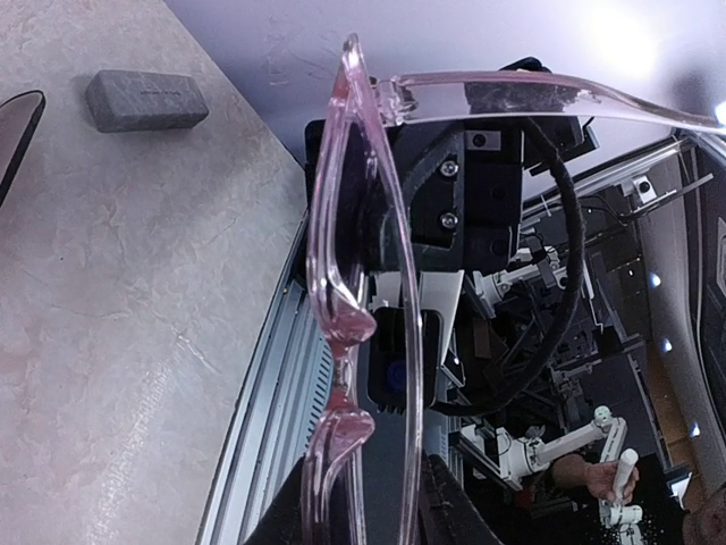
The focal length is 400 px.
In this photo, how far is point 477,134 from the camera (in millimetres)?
161

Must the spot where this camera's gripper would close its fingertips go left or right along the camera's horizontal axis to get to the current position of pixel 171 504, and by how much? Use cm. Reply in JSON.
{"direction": "left", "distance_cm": 16.2}

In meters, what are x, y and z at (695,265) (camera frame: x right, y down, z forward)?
(3.650, -0.088, 3.354)

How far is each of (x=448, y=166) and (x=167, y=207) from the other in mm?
354

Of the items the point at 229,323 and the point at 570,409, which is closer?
the point at 229,323

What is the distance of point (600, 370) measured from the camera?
3276mm

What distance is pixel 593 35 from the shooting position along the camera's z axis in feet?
1.754

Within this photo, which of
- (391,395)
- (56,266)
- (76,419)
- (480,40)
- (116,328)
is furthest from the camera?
(480,40)

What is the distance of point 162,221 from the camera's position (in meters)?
0.387

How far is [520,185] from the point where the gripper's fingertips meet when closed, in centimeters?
13.0

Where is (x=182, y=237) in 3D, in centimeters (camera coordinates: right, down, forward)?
(-19.7, -3.8, 40.3)

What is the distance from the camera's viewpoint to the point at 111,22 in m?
0.390

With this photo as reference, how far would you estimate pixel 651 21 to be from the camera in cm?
48.6

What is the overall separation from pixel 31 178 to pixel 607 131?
0.883m

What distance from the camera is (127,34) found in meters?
0.413

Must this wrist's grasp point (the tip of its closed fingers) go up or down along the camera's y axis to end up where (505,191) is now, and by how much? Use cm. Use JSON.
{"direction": "up", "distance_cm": 8.6}

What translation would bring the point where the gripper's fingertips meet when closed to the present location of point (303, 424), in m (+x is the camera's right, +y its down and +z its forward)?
(-0.073, 0.128, 0.355)

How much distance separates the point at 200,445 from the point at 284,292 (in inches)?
9.66

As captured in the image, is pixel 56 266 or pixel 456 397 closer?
pixel 56 266

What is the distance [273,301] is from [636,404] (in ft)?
11.696

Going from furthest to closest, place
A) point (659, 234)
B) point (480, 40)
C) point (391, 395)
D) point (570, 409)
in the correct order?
point (659, 234) > point (570, 409) > point (480, 40) > point (391, 395)

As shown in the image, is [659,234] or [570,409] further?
[659,234]

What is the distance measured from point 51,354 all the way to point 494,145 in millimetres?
324

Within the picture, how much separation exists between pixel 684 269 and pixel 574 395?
7.105ft

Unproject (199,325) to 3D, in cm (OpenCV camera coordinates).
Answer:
(-16.7, 5.3, 38.0)

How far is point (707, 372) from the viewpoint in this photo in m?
3.514

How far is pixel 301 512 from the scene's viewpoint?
0.067m
